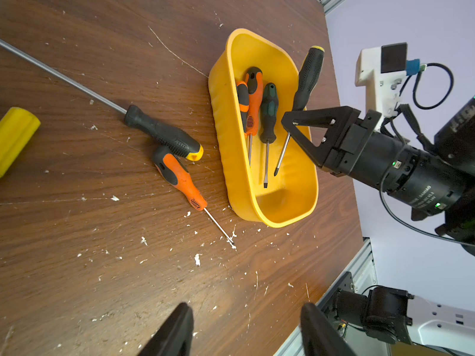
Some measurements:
Does moving the small orange-and-black screwdriver seen at column 169, row 166 a short way to the left in the image take it farther from the yellow-handled screwdriver seen at column 7, row 142?
no
Should I tell a person facing the camera to turn to their right from the small orange-and-black screwdriver seen at column 169, row 166 to find the yellow-handled screwdriver seen at column 7, row 142?
yes
Suppose you skip the yellow-handled screwdriver seen at column 7, row 142 except when it is farther from the camera than the black-and-yellow screwdriver seen at column 171, row 136. Do you skip the yellow-handled screwdriver seen at column 7, row 142?
yes
